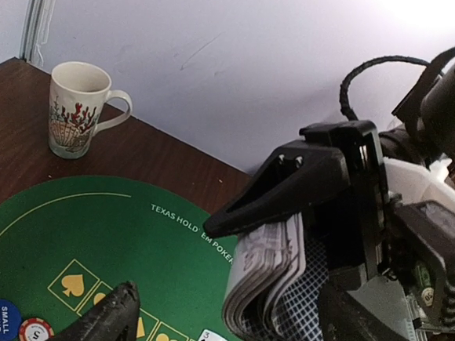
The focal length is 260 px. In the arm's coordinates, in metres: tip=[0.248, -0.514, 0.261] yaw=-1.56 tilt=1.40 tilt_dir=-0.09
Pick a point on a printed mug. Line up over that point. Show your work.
Printed mug: pixel (74, 92)
Going straight down, the gripper lands at: (228, 298)
Offset right in the picture ≈ -0.178 m
Offset up in the picture ≈ 0.253 m
Picture right, in the arm's axes = (cos(yaw), sin(yaw)) = (cos(-1.56), sin(-1.56)) = (0.011, -1.000)
Picture up, in the arm's axes = (-sin(yaw), cos(yaw)) = (1.000, 0.011)
Move = offset right * picture right + offset up * picture up = -0.178 * (0.011, -1.000) + 0.253 * (1.000, 0.011) = (0.251, 0.181) m
Target = tip + move = (0.248, -0.514) + (0.251, 0.181) = (0.499, -0.333) m
Distance to move = sqrt(0.251^2 + 0.181^2) = 0.309 m
Lined up before the move (within 0.02 m)? 0.309 >= 0.02, so no
